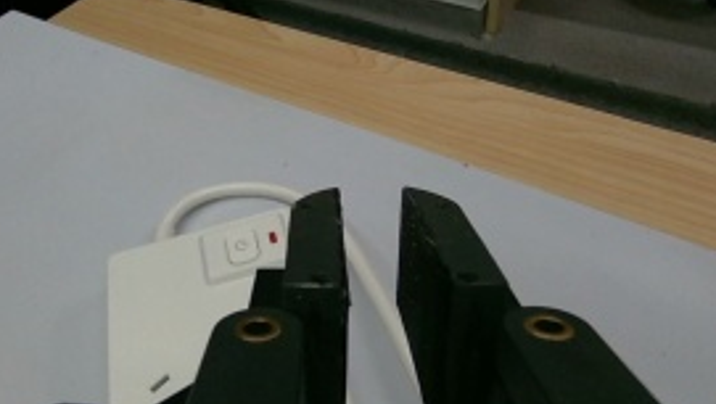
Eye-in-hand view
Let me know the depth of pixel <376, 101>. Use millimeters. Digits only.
376
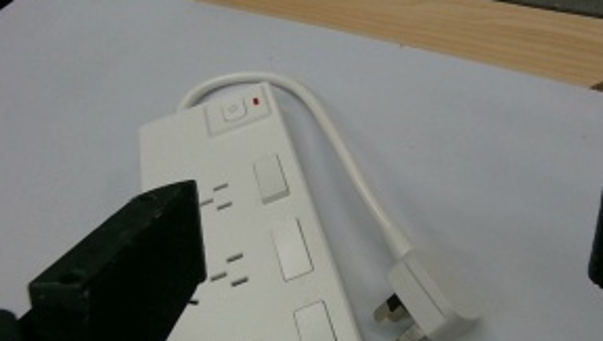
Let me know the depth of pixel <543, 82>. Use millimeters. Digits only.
263
